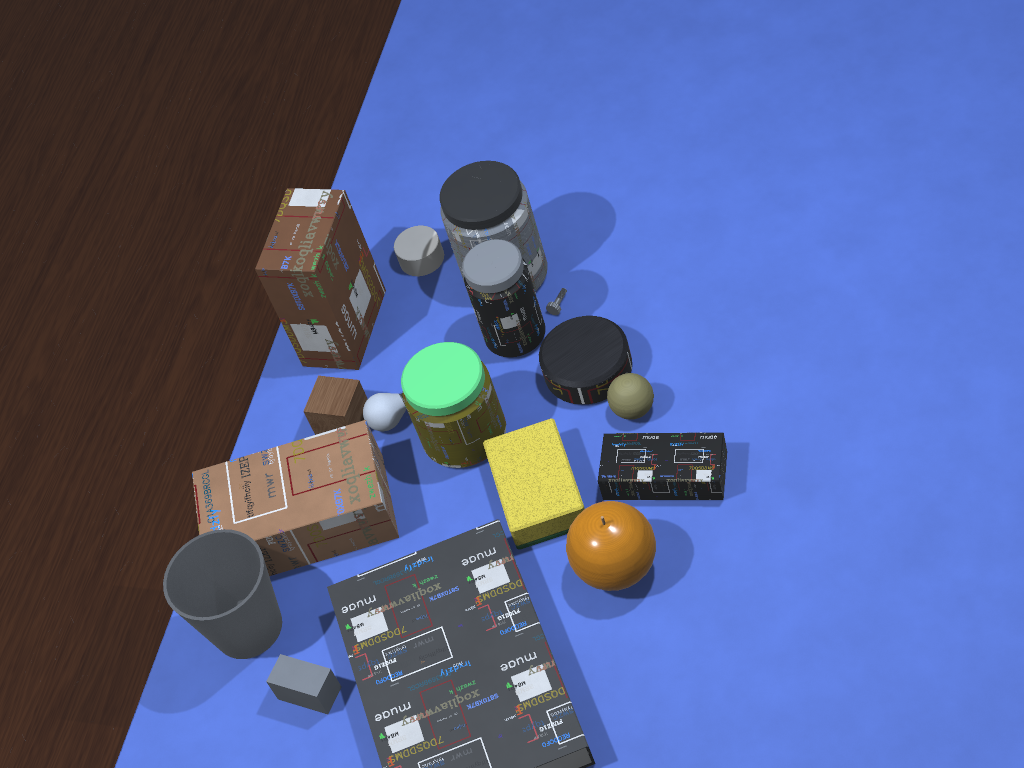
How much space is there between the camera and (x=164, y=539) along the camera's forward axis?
2597 mm

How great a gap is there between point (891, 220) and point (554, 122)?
388 millimetres

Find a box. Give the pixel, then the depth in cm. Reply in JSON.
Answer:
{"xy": [302, 498], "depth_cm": 158.1}

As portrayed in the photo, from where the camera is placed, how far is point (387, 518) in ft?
5.18

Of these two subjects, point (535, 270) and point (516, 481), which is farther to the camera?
point (535, 270)

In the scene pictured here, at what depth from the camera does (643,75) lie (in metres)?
1.91

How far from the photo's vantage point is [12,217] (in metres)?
3.09

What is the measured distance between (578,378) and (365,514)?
0.23 meters

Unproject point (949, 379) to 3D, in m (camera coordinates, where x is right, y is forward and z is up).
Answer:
(0.393, 1.587, 0.004)

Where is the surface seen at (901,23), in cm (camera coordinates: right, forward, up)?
(41.3, 187.2, 38.2)

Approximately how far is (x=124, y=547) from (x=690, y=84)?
118.9 cm

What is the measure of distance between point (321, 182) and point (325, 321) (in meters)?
1.34

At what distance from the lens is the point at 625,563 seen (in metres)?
1.48

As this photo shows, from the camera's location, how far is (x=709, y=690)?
1.45 m

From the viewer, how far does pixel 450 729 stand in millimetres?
1441

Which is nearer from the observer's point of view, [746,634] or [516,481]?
[746,634]

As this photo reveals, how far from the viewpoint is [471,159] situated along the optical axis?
1882 millimetres

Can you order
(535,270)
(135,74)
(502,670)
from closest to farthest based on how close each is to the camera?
(502,670)
(535,270)
(135,74)
